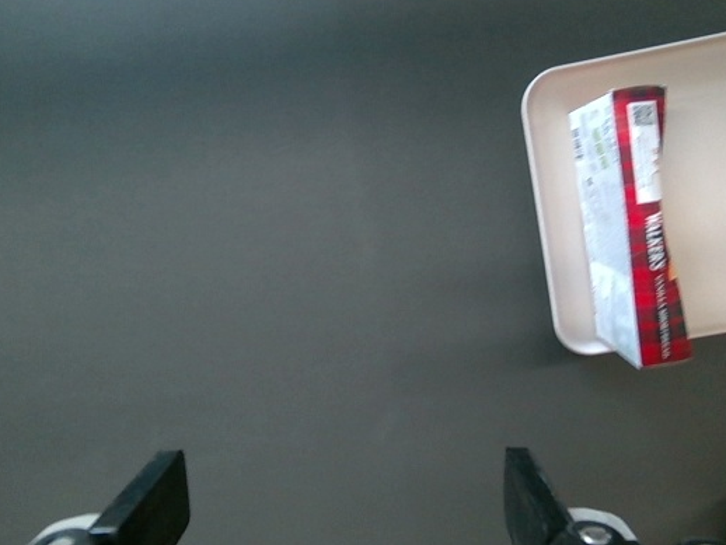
Prompt: What's the range from the camera to the point at x=44, y=383?
A) 56.0cm
B) 29.3cm
C) 15.4cm
Response: A)

Prompt: How far off is the box at x=638, y=230 from whoever took this picture?
A) 39.3cm
B) 25.9cm
Response: A)

Prompt: What distance is the point at x=167, y=48 from the camera at?
A) 36.1cm
B) 72.0cm
C) 101.8cm
D) 51.0cm
Response: D)

Prompt: Tell me how far into the scene the point at x=46, y=439 sits, measured from the camera.
A) 15.3cm
B) 56.7cm
C) 36.7cm
D) 23.7cm
Response: B)

Prompt: For this image, determine the depth of the point at x=220, y=44.
A) 50.5cm
B) 79.4cm
Response: A)

